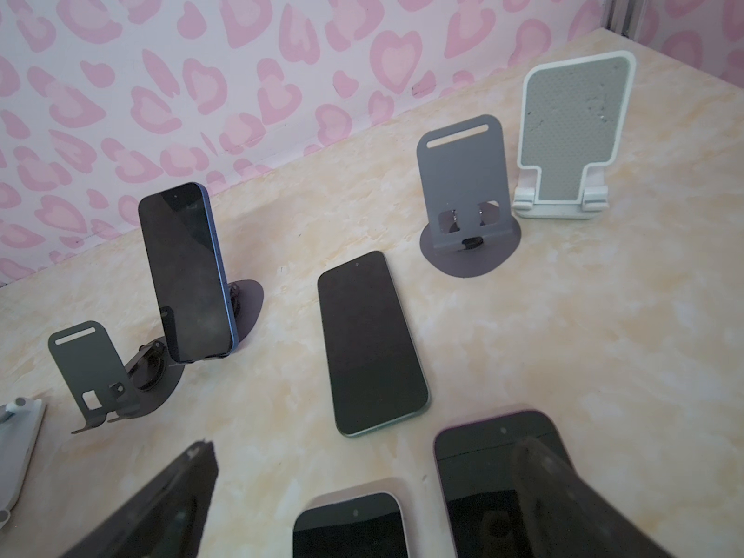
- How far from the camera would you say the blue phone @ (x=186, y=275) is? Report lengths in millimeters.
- roughly 282 mm
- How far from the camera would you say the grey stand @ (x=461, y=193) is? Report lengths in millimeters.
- roughly 229 mm
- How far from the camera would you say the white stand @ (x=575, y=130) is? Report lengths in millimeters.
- roughly 232 mm
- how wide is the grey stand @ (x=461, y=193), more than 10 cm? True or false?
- false
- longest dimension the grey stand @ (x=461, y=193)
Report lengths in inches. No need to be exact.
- roughly 4 in
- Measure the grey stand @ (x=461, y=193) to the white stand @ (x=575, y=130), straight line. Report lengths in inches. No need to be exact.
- roughly 4 in
